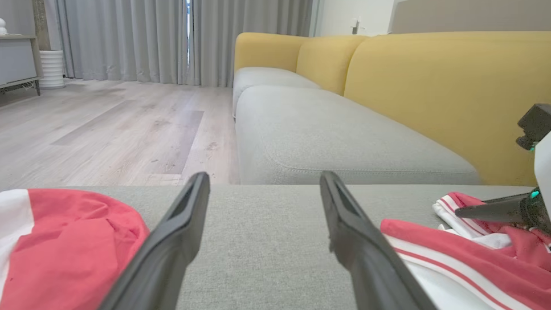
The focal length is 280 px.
I'd like the distance from the camera to the point at (288, 256).
That's 0.9 feet.

I want to know how far the point at (113, 213) is from the camera.
Close to 0.9 feet.

From this vantage point, how far off is the point at (7, 54)?
Looks like 6.2 feet.

Tell me the distance from the viewpoint to the point at (97, 129).
5.4 feet.

What's the range from the camera to the point at (259, 102)?
Maybe 3.7 feet.

the depth at the point at (90, 11)?
I'd estimate 9.9 feet.

